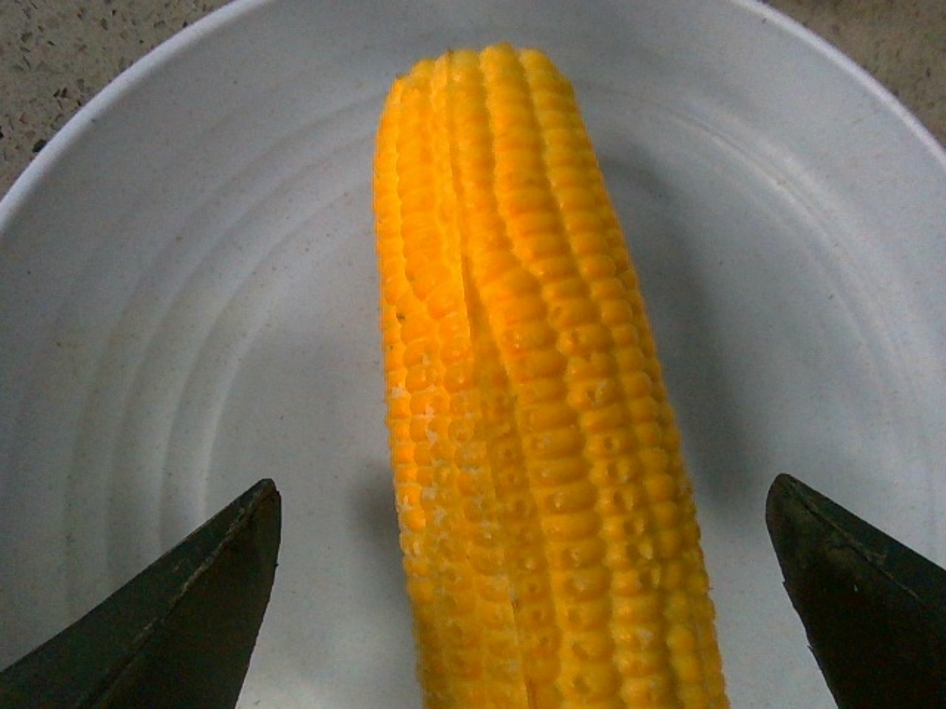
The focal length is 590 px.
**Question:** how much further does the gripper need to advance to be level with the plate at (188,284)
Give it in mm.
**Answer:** about 30 mm

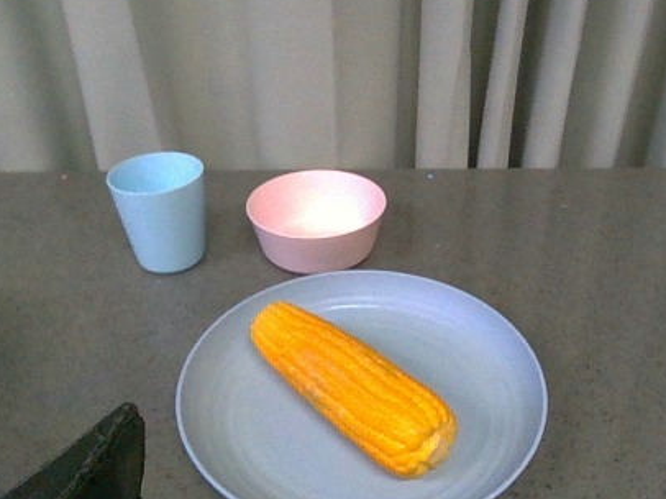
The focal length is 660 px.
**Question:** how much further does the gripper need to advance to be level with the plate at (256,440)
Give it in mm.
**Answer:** about 207 mm

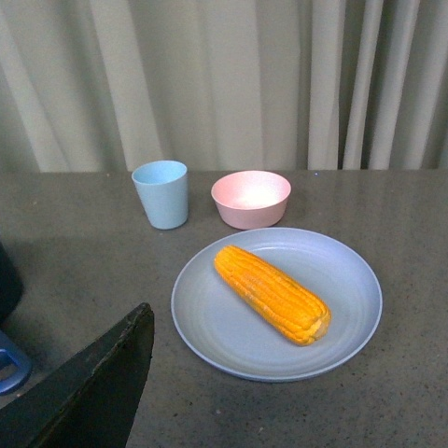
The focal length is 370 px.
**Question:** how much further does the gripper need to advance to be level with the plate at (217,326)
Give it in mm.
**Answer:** about 205 mm

